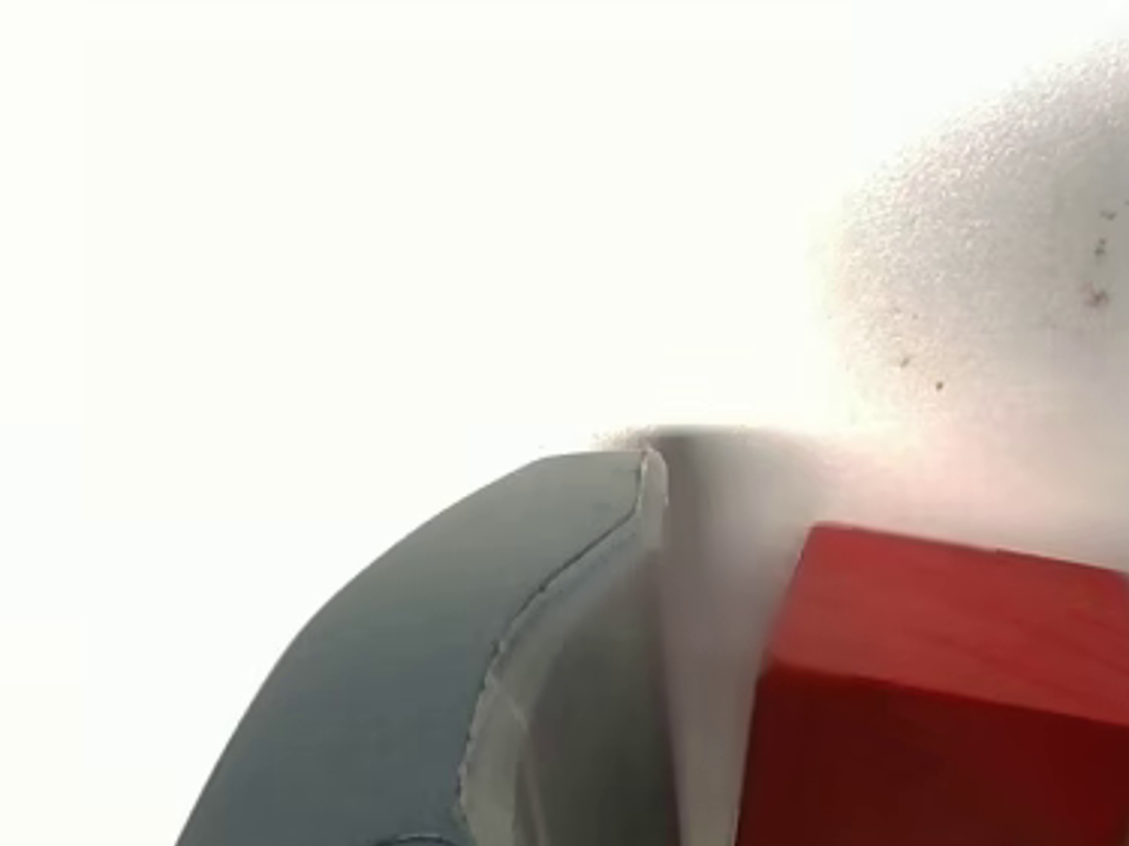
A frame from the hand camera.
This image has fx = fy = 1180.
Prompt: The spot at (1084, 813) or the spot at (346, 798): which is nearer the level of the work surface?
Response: the spot at (1084, 813)

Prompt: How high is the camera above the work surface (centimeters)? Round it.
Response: 15 centimeters

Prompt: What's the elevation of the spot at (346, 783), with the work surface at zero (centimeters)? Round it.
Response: 9 centimeters

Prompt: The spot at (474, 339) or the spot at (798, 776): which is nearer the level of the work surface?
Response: the spot at (474, 339)

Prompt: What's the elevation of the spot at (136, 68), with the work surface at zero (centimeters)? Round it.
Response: 0 centimeters

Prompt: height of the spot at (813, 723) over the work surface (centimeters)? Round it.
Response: 4 centimeters

